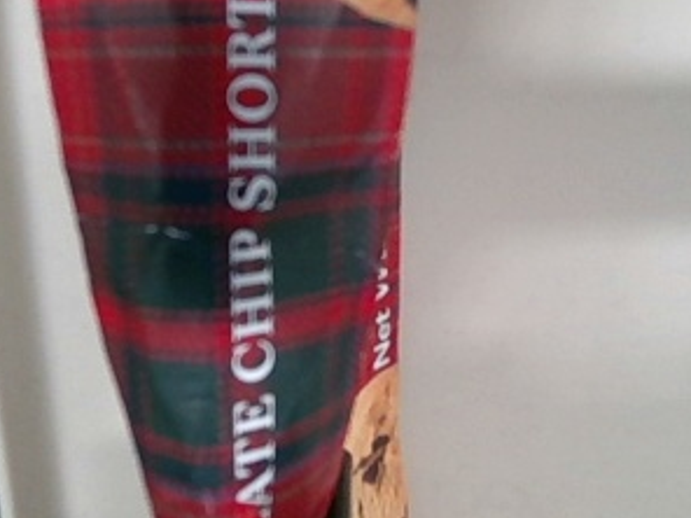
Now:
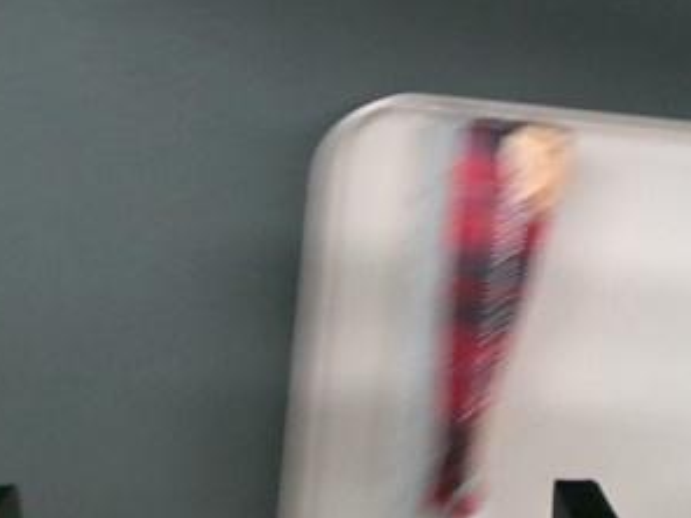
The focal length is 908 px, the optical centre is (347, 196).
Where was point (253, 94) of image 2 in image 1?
out of view
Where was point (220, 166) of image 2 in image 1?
out of view
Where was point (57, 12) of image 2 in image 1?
out of view
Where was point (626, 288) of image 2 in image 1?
out of view
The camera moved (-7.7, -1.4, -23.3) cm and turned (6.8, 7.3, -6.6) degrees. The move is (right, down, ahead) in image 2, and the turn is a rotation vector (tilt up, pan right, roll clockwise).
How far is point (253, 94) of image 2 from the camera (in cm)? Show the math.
Same point in image 1: out of view, so can't triangulate
Depth ≈ 39.5 cm
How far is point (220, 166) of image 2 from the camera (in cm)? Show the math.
Same point in image 1: out of view, so can't triangulate
Depth ≈ 39.6 cm
